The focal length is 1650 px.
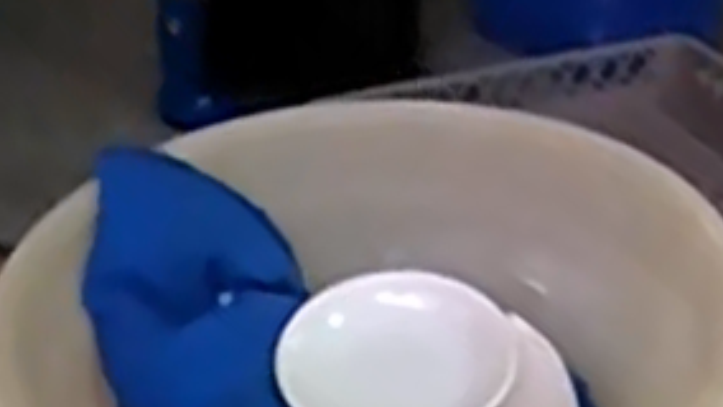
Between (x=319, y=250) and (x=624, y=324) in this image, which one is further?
(x=319, y=250)

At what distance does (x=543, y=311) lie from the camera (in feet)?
2.244

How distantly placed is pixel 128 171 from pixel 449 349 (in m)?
0.147

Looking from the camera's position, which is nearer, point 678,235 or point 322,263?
point 678,235

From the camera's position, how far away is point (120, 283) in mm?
647

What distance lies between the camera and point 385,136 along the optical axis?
683mm

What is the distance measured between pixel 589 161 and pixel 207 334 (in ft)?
0.534

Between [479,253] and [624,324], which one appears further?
[479,253]

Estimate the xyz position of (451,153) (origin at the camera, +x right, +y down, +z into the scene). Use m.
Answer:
(0.036, -0.020, 0.680)

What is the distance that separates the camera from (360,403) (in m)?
0.641

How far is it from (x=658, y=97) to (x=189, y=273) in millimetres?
1336

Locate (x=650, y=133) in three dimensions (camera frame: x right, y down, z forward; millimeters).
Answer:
(326, -78, 1924)

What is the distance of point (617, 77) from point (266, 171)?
129.8 cm

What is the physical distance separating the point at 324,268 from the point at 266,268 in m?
0.035

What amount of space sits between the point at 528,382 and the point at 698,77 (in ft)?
4.349

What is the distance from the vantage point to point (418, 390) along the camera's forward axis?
25.21 inches

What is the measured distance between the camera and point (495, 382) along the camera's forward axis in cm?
63.9

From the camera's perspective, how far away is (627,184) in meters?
0.632

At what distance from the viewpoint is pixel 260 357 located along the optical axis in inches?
25.68

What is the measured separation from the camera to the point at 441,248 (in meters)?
0.696

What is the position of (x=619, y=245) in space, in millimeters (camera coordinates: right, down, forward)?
(97, 16, 635)
